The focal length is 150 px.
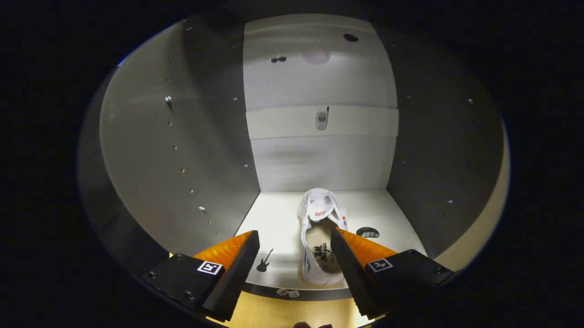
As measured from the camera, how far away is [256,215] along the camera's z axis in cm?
30.5

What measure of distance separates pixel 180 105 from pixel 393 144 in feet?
1.343

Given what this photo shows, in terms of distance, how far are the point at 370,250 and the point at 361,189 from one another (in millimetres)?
296

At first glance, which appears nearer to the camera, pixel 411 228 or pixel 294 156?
pixel 411 228

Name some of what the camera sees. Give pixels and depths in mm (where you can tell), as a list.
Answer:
- phone sticker (321, 118): 295 mm
- white shoe (321, 236)
- open shoe cabinet (319, 81): 258 mm
- cabinet floor (278, 219): 289 mm
- wooden floor (292, 314)

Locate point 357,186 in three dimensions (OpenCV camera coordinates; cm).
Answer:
(15.9, 4.9, 36.0)

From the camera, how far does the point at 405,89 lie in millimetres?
198

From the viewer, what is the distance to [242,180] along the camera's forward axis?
1.004ft

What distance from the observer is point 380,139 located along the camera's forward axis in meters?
0.295

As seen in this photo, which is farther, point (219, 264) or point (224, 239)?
point (224, 239)

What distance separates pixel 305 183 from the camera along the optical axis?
374 mm

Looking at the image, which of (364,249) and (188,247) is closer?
(364,249)

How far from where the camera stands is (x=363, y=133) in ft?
0.972

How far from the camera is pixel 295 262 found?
18.8cm

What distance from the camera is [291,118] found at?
0.996 ft

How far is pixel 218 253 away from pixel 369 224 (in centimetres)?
26.5

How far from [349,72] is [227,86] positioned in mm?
252

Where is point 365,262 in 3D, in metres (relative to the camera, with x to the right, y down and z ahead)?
(0.048, 0.073, 0.076)
